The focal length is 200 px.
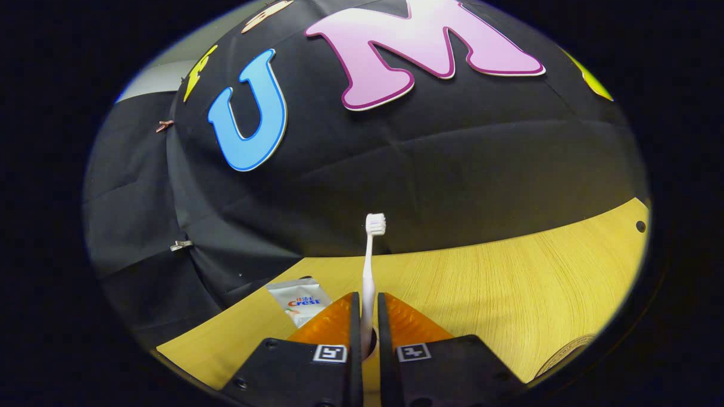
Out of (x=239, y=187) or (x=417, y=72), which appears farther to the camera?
(x=239, y=187)

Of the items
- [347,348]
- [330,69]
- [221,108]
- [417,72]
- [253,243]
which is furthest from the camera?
[253,243]

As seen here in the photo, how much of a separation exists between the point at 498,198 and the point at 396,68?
292 mm

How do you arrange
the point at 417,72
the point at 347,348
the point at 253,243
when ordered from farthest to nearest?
the point at 253,243
the point at 417,72
the point at 347,348

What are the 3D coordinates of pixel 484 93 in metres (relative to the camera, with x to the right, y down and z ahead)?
(0.184, -0.189, 0.195)

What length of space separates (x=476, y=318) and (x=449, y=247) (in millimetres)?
211

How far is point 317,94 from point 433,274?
413mm

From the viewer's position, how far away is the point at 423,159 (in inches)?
11.32

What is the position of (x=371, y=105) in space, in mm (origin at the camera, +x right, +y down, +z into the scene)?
(15, -171, 259)

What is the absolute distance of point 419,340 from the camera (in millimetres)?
68

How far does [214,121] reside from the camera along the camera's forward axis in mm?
382

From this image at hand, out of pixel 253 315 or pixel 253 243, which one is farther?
pixel 253 243

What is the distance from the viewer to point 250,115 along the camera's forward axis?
33.6 cm

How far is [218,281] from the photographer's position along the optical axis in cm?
59.6

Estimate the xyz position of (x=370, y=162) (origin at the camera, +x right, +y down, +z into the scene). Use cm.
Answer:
(1.5, -7.9, 32.1)

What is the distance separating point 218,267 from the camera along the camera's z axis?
0.591 metres

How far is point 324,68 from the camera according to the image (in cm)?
24.9

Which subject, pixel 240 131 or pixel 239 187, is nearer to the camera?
pixel 240 131

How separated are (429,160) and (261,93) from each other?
0.376 meters

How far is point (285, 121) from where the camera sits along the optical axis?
1.051ft

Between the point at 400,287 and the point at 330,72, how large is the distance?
438mm

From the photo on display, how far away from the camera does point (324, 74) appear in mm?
255

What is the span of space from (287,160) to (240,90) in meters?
0.265
